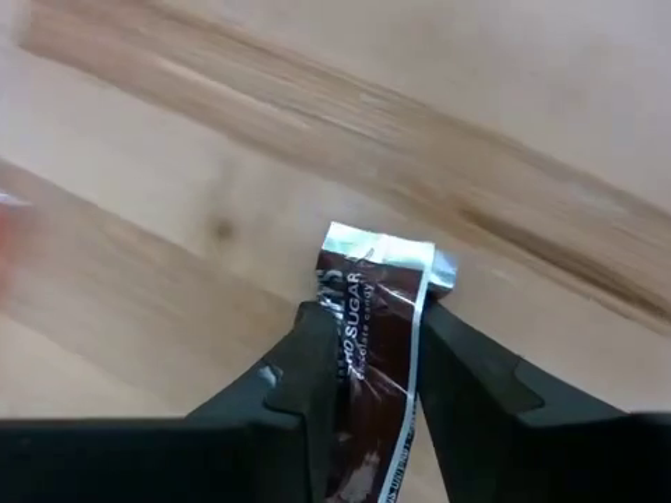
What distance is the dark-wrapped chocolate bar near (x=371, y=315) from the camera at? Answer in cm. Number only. 9.8
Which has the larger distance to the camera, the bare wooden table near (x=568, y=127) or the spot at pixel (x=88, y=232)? spot at pixel (x=88, y=232)
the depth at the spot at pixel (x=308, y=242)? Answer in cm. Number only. 11.9
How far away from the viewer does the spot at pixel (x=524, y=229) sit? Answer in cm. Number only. 10.9
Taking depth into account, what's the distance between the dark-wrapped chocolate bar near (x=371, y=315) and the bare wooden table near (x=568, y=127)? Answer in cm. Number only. 6.3
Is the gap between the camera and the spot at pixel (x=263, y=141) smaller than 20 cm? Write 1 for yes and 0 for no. 1
